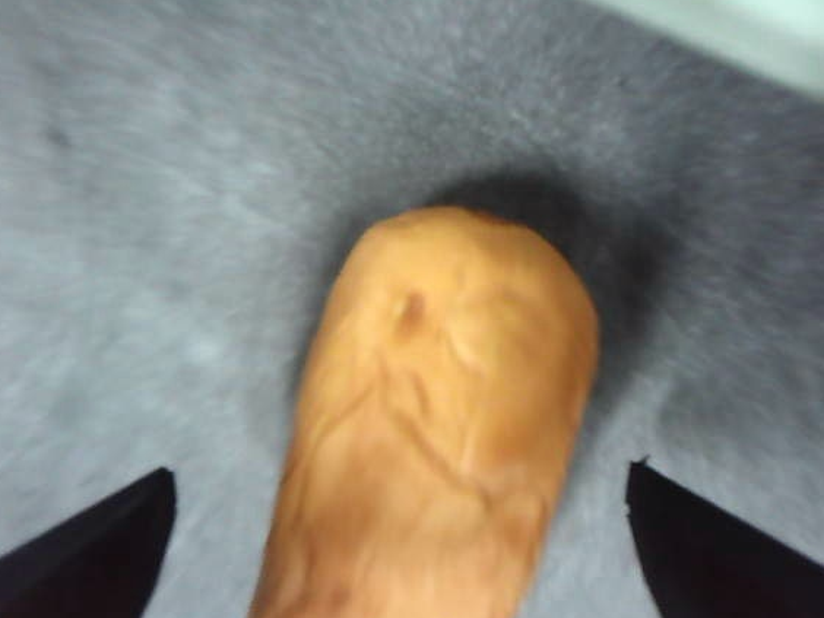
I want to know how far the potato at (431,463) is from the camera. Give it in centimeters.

roughly 9.7 centimetres

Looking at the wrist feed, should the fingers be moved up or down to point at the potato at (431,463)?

up

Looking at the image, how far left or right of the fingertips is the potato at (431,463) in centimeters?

right by 0.4 centimetres

